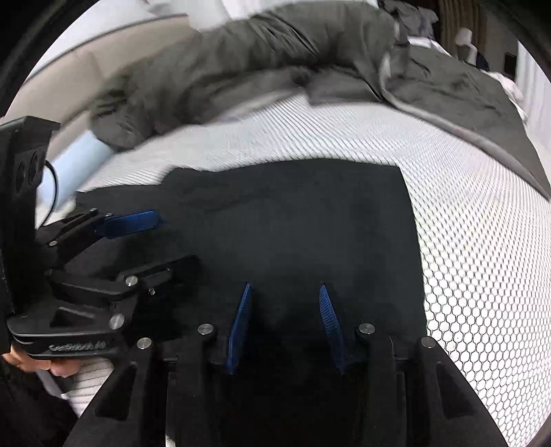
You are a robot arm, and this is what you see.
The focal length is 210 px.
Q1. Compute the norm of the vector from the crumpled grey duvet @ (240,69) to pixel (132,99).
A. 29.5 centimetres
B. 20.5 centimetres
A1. A

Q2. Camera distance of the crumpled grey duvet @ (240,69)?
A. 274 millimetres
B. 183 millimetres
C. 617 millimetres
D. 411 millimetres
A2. D

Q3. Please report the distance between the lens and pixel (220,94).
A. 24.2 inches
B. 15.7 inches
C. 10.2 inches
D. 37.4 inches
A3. B

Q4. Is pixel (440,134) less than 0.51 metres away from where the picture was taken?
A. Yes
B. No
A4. A

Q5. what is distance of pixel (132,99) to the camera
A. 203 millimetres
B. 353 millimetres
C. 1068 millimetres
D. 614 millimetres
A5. B

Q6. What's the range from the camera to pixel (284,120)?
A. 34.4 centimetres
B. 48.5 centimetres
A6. A

